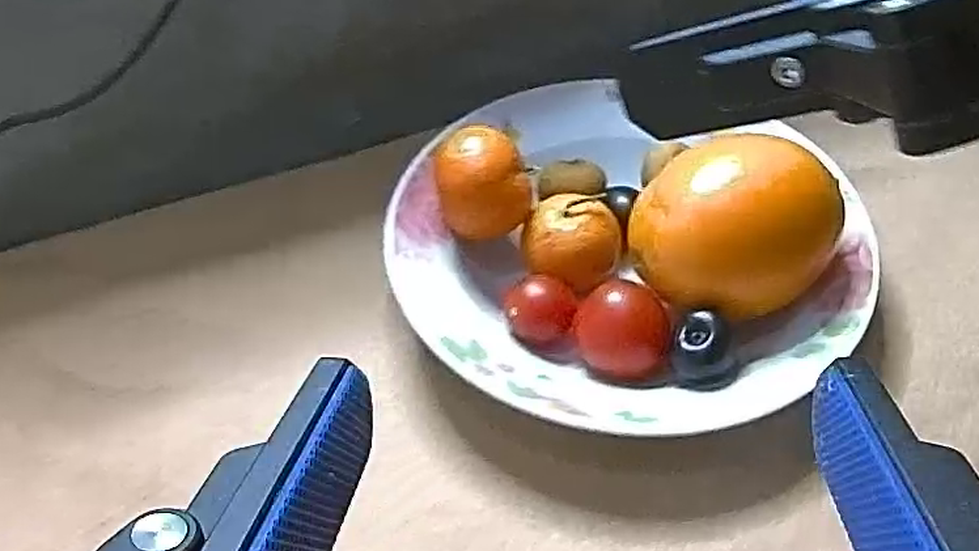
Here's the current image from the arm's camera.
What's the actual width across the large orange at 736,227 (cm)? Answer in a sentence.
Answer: The estimated width of the large orange at 736,227 is 7 cm.
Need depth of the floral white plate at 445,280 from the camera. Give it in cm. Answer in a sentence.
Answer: Along the camera's viewing axis, the floral white plate at 445,280 is 28 cm out.
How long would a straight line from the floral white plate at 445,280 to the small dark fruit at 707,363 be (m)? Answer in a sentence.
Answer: The straight-line distance between the floral white plate at 445,280 and the small dark fruit at 707,363 is 0.10 m.
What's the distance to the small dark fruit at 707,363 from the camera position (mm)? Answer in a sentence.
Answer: Measured from the camera, the small dark fruit at 707,363 is 246 mm away.
